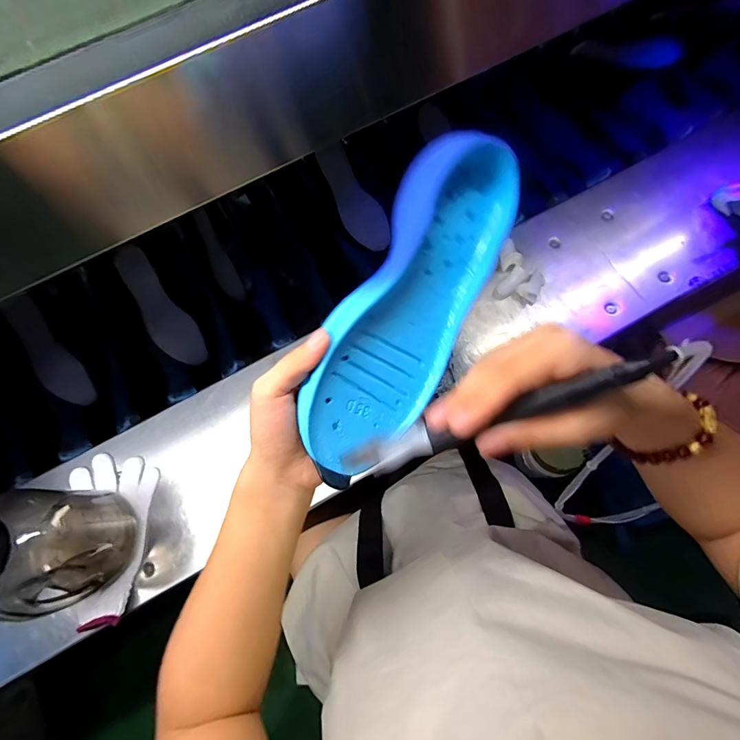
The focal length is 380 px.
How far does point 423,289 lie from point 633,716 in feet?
0.785

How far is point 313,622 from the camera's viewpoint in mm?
482

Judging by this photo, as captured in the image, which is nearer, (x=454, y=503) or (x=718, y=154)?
(x=454, y=503)

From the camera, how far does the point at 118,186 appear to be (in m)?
0.579

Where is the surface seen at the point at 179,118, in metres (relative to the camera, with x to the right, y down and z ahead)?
(-0.290, -0.382, 0.583)

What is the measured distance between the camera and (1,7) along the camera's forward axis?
0.830 ft

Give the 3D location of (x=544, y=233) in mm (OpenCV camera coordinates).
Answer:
(298, -233, 655)

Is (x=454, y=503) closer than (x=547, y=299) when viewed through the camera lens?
Yes

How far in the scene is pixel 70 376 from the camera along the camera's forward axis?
649 mm

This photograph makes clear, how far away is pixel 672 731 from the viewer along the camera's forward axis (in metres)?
0.150

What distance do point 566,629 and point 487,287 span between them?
52.7 cm

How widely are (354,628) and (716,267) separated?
2.486 ft

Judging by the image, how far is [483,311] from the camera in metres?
0.614

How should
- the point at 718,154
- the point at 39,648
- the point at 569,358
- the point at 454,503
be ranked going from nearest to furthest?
the point at 569,358 → the point at 454,503 → the point at 39,648 → the point at 718,154

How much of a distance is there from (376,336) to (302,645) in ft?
1.444

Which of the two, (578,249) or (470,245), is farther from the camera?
(578,249)

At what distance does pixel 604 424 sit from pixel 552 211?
1.949 ft

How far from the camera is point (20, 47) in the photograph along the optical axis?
0.774 ft

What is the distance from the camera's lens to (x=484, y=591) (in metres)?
0.253

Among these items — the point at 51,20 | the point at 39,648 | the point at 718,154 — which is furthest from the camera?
the point at 718,154

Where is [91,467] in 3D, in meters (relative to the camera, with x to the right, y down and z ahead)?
(-0.415, 0.145, 0.571)

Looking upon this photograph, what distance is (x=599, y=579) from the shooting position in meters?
0.356
